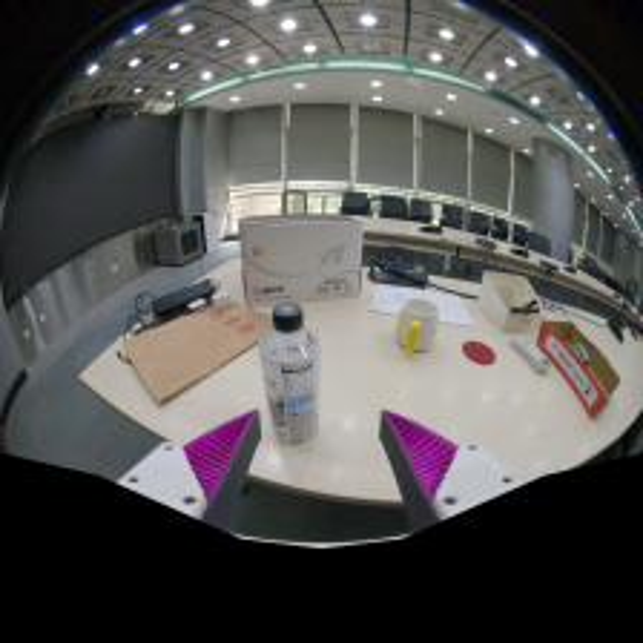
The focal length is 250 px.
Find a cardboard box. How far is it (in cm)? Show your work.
Pixel: (285, 256)
Opposite edges: (242, 261), (360, 261)
Apparent span = 360 - 242 = 118 px
Physical span: about 30.9 cm
Distance from the camera = focal length * physical span / apparent span = 250 * 30.9 / 118 = 65.5 cm
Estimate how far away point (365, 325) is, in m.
0.59
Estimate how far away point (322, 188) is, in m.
4.78
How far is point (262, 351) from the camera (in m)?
0.25
